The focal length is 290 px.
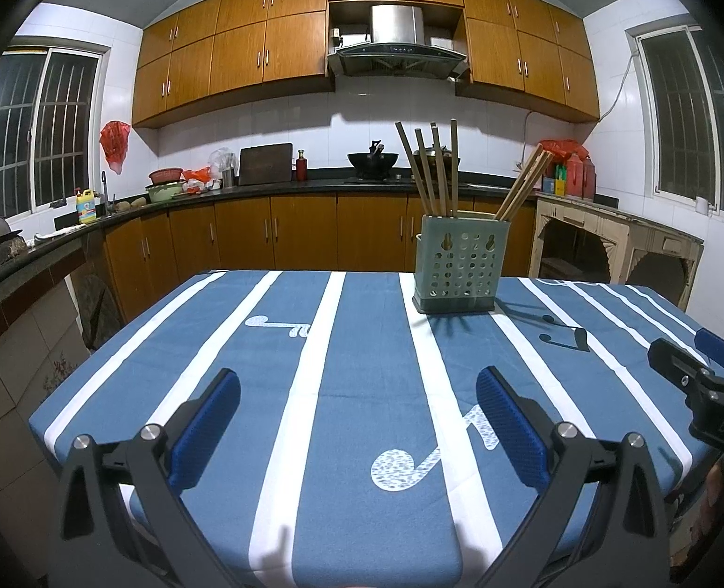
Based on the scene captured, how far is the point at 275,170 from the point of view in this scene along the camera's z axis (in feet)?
6.248

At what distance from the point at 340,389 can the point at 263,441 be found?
0.092 m

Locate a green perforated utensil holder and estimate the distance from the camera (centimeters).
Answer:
(460, 277), 39.9 centimeters

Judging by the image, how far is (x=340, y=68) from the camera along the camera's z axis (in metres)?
1.503

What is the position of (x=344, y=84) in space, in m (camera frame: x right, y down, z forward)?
(-0.123, -1.523, 1.688)

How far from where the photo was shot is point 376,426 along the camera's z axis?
22.5 centimetres

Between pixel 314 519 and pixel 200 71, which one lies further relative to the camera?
pixel 200 71

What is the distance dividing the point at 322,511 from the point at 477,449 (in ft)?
0.426

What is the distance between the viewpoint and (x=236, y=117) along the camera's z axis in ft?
5.858

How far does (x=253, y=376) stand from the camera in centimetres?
28.0

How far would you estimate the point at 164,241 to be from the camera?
1.536 m

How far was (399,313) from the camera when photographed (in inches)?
16.46

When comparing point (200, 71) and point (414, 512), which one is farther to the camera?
point (200, 71)

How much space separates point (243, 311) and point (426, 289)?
27.5 centimetres

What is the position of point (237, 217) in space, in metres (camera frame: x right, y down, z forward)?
(-0.735, -0.453, 1.539)

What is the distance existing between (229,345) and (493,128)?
2.259 meters

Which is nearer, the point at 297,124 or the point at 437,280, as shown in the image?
the point at 437,280

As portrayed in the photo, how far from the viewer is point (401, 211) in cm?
150.7
